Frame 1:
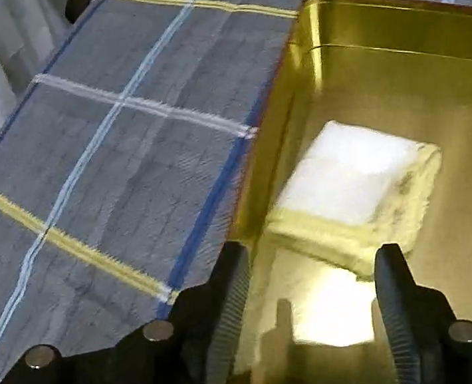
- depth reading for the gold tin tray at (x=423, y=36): 23 centimetres
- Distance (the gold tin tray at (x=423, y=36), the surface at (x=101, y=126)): 23 centimetres
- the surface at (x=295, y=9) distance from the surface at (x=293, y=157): 14 centimetres
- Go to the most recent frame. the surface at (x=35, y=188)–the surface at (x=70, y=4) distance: 70 centimetres
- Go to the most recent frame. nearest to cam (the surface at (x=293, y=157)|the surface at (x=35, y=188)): the surface at (x=293, y=157)
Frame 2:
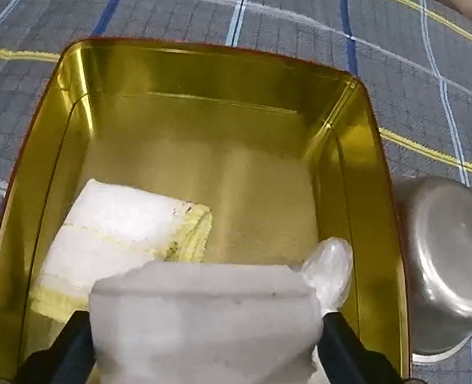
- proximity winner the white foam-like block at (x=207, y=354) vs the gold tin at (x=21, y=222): the white foam-like block
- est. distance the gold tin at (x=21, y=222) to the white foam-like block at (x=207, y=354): 10 centimetres
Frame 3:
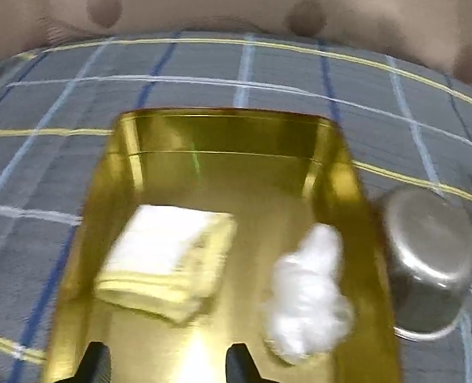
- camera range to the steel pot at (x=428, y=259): 20 centimetres
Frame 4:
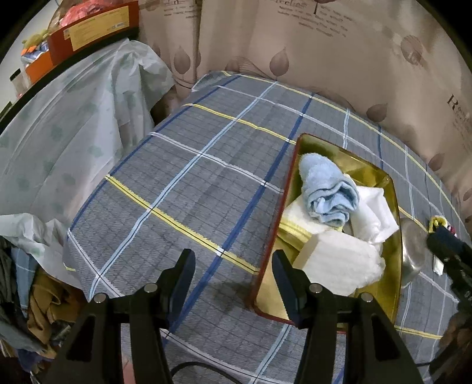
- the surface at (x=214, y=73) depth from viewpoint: 42 centimetres
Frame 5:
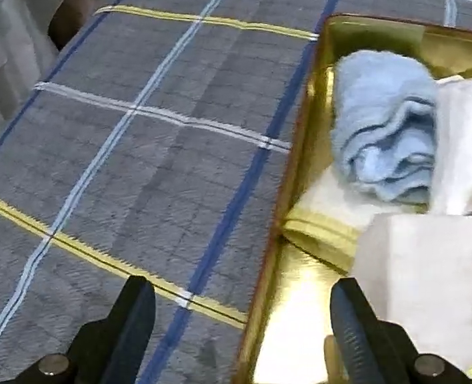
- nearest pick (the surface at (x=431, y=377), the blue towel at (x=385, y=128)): the surface at (x=431, y=377)
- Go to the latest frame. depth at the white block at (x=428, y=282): 14 centimetres
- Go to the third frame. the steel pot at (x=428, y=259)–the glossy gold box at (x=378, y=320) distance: 6 centimetres
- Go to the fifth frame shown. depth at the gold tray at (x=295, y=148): 20 centimetres
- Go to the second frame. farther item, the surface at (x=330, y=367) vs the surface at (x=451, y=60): the surface at (x=451, y=60)
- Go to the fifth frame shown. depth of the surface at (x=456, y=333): 14 centimetres
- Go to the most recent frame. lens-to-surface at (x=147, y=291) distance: 11 centimetres
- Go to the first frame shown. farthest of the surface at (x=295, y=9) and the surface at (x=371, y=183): the surface at (x=295, y=9)
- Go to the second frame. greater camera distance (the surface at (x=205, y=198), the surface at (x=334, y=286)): the surface at (x=205, y=198)
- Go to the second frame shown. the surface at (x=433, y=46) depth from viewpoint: 34 centimetres
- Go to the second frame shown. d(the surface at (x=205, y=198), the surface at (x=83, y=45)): 11 centimetres
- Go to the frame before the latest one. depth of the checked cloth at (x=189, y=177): 24 centimetres
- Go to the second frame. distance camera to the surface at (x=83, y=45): 18 centimetres
